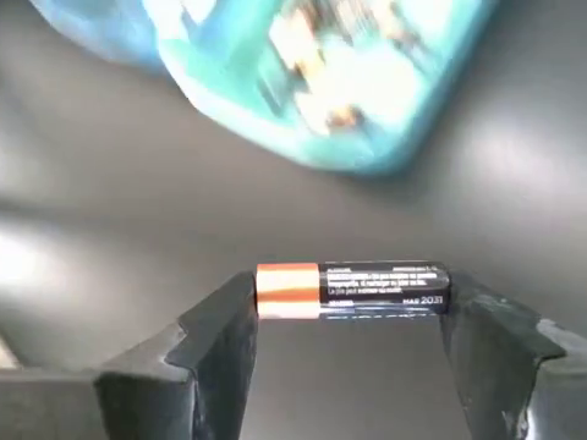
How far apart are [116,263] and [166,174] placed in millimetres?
80

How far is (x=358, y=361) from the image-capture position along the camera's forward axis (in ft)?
0.788

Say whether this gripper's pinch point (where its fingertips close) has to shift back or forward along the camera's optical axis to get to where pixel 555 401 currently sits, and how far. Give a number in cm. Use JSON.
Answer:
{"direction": "back", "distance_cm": 5.3}

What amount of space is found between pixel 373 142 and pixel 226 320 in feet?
0.559

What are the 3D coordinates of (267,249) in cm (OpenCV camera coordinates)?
(-1.7, 2.0, 26.3)

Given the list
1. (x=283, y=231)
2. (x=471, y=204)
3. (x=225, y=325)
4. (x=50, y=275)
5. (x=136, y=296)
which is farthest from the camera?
(x=50, y=275)

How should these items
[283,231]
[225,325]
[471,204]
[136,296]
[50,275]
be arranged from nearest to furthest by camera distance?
[225,325], [471,204], [283,231], [136,296], [50,275]

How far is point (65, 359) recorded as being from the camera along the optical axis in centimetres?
33.1

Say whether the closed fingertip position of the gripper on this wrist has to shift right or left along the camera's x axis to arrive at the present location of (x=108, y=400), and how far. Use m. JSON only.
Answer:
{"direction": "left", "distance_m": 0.031}

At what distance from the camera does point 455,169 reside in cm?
22.3

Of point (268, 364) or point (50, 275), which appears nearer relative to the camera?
point (268, 364)

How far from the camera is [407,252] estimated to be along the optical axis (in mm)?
228

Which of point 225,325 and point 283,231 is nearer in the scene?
point 225,325

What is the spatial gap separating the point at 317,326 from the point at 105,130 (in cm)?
24.3

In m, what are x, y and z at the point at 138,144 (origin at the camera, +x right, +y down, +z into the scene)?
(-0.125, -0.061, 0.320)

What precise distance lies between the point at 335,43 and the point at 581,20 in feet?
0.426

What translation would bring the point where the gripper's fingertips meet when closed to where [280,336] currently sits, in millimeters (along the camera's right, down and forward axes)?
(-20, 57, 150)

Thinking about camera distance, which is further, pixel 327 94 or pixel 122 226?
pixel 122 226

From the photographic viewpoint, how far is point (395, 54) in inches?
8.92

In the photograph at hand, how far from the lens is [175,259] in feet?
0.949

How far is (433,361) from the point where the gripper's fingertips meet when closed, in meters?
0.147

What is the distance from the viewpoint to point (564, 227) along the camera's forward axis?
201 millimetres

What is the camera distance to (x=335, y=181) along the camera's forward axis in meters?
0.247

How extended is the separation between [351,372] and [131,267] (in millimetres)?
180

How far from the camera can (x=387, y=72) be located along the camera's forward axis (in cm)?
22.8

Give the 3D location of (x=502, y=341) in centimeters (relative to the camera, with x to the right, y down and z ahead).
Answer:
(3.7, 2.2, 6.9)

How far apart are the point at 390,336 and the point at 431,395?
0.039 meters
